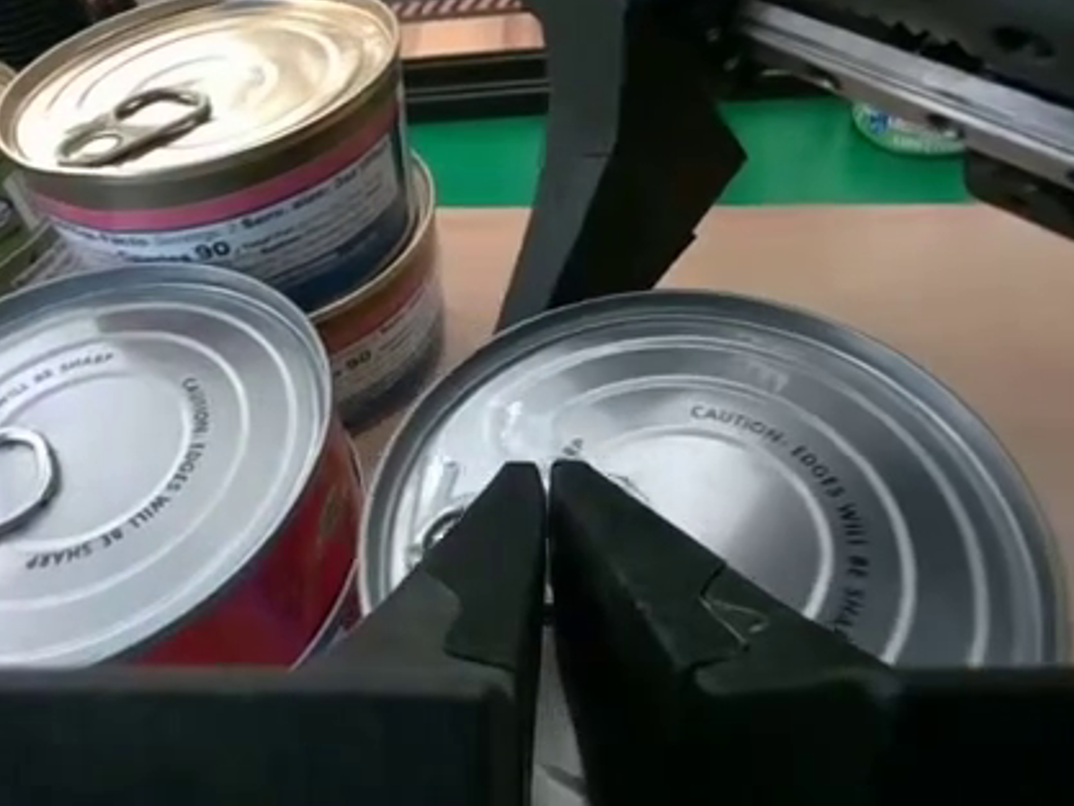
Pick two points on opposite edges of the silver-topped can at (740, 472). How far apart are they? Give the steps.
Physical size ≈ 8.9 cm
Endpoints: (396, 436), (1036, 503)
Apparent size = √((1036 - 396)² + (503 - 436)²) = 643 px
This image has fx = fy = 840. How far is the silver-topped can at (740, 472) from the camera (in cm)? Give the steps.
Distance = focal length × physical size / apparent size = 840 × 8.9 / 643 = 11.6 cm
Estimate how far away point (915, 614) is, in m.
0.102
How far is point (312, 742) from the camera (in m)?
0.035
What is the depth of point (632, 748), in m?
0.070
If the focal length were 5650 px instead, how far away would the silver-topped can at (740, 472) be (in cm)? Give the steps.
Distance = focal length × physical size / apparent size = 5650 × 8.9 / 643 = 78.2 cm
